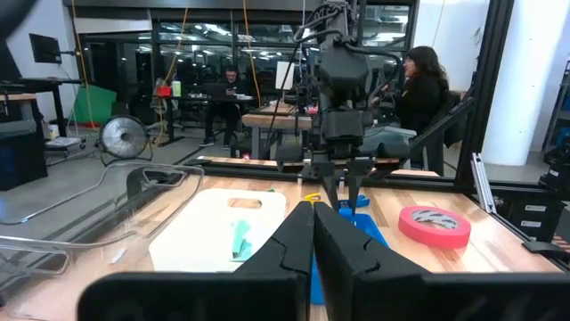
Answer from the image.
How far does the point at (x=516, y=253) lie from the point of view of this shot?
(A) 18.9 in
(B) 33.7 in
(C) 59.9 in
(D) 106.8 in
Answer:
A
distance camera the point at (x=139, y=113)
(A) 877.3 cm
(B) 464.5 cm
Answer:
B
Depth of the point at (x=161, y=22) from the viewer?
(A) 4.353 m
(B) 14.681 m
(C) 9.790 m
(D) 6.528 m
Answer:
A
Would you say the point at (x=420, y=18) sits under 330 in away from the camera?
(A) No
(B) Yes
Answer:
B
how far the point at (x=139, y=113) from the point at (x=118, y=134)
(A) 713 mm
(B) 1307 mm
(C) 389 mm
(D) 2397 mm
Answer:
B
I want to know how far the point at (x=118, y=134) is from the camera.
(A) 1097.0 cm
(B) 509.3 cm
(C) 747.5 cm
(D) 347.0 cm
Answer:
D
